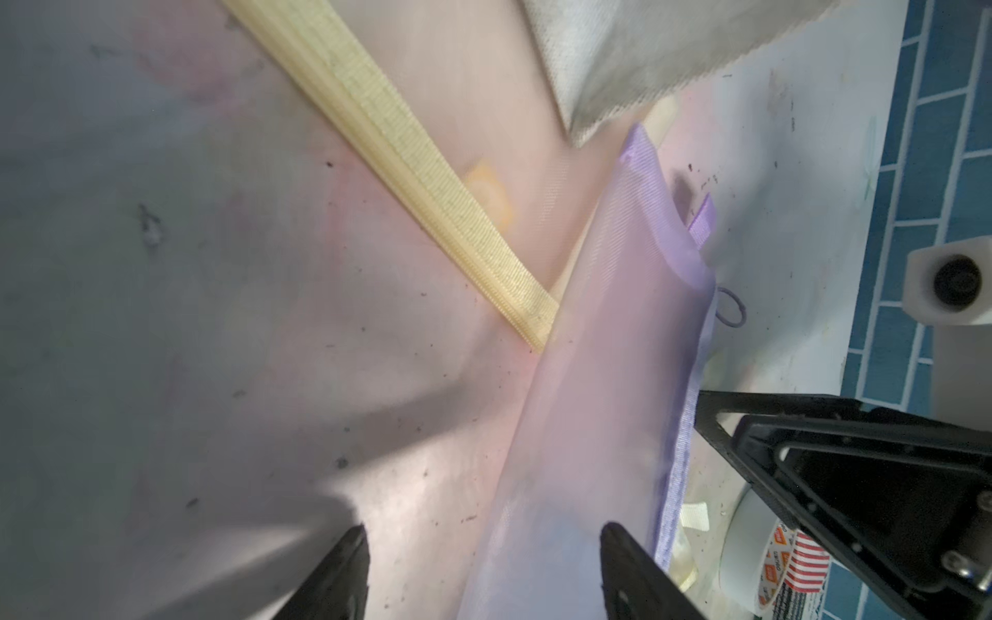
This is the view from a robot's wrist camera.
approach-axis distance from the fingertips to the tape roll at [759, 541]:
106 mm
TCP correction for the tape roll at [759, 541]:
right: 209 mm / down: 163 mm
